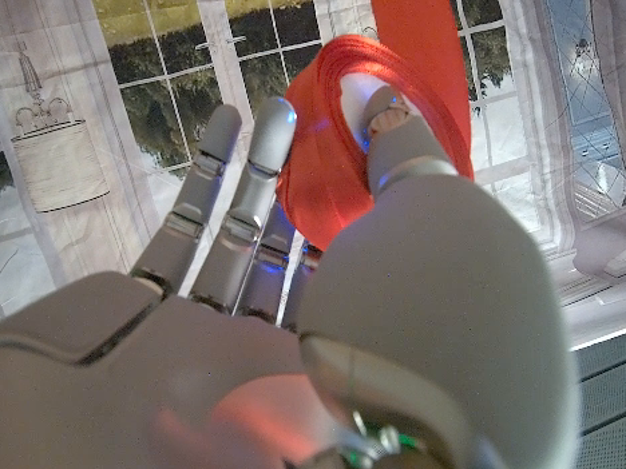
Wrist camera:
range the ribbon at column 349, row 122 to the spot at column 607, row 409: 193.8 cm
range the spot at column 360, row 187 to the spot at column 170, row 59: 49.9 cm
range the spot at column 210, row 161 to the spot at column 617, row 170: 88.7 cm
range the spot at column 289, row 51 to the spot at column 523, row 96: 46.3 cm
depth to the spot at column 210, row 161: 12.3 cm
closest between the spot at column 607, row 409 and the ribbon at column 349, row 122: The ribbon at column 349, row 122
